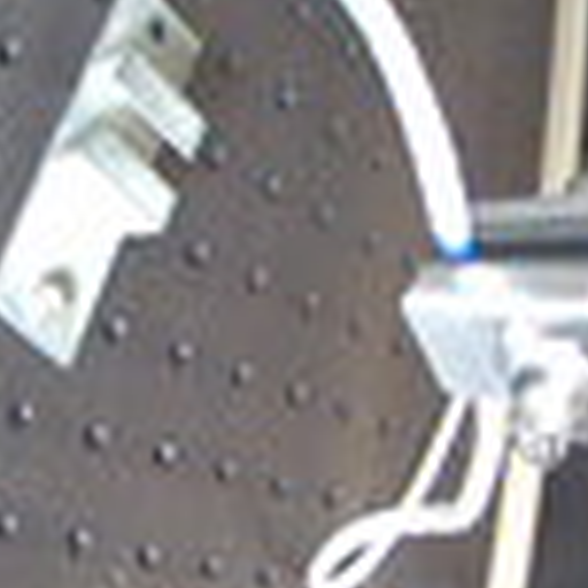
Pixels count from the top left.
[request] What's the distance from my viewpoint to pixel [375, 313]?
[reply] 12.6 inches
[request] How far away does pixel [367, 460] sit from the point where this was shot?
[reply] 12.6 inches
[request] Find any fixture. Give the pixel, then the depth in inches.
[reply] [104, 166], 8.4 inches
